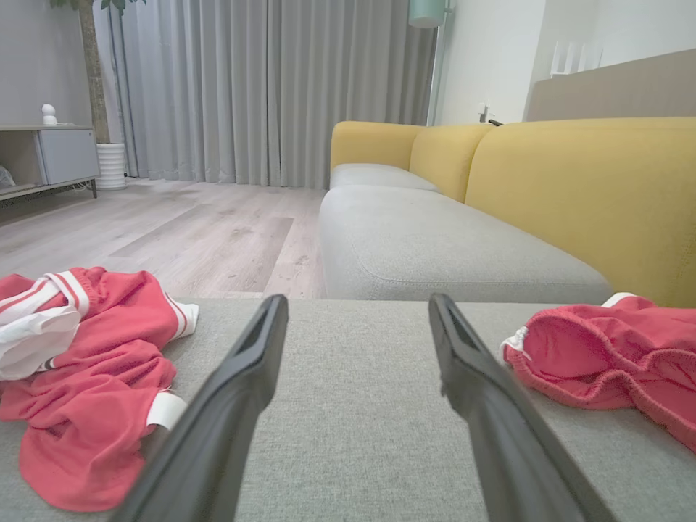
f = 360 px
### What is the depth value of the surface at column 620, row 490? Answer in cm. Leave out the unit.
20

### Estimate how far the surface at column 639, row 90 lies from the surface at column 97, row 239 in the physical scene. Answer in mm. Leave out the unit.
2313

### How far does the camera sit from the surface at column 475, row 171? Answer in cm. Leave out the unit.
162

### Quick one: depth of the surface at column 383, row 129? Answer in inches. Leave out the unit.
111

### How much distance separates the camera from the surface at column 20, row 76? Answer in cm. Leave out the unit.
228

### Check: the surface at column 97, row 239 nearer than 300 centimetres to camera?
Yep.

